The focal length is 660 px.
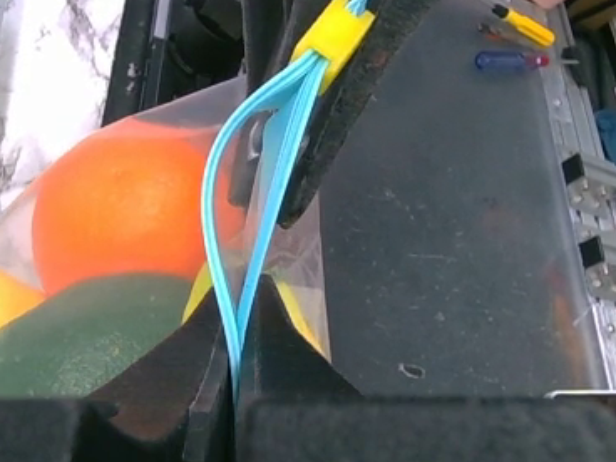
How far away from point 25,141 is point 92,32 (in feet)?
0.416

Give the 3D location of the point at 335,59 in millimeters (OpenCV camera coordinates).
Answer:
(5, -30, 115)

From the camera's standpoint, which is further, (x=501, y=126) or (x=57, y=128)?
(x=501, y=126)

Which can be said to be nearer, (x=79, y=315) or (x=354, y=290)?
(x=79, y=315)

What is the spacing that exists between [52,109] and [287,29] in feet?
1.422

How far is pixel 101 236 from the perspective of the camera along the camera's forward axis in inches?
7.86

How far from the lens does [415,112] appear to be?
713 mm

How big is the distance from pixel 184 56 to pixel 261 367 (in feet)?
1.672

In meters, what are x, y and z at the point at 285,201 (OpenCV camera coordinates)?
(-0.005, -0.006, 0.134)

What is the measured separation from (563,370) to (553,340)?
1.19 inches

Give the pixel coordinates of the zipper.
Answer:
(211, 215)

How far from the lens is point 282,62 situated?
122 millimetres

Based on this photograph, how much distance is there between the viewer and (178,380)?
0.281 ft

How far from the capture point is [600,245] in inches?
29.13

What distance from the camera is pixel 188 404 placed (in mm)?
77

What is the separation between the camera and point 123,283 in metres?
0.188

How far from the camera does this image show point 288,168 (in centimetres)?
12.0

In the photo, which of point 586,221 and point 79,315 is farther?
point 586,221
